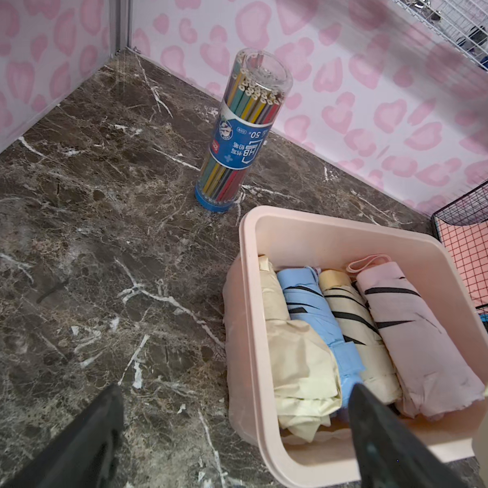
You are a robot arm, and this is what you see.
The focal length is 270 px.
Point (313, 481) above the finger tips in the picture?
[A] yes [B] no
B
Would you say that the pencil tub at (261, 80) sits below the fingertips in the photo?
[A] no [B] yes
A
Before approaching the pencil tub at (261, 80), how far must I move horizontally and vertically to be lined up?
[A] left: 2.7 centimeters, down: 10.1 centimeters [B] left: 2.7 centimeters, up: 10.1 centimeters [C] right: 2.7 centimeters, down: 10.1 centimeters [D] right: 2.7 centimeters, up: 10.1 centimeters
D
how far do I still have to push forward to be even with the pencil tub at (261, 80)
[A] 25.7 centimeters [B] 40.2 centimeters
A
